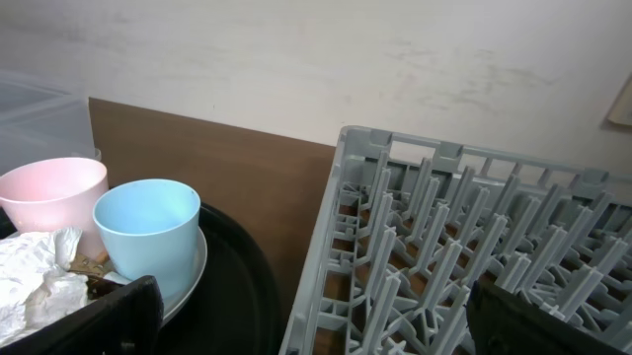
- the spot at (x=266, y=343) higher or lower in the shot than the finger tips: lower
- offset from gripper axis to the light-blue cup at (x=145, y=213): left: 0.157 m / down: 0.083 m
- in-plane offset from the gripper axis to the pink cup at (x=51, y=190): left: 0.243 m / down: 0.062 m
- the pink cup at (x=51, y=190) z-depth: 0.293 m
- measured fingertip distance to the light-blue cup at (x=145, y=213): 0.255 m
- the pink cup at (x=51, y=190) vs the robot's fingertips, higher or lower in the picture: higher
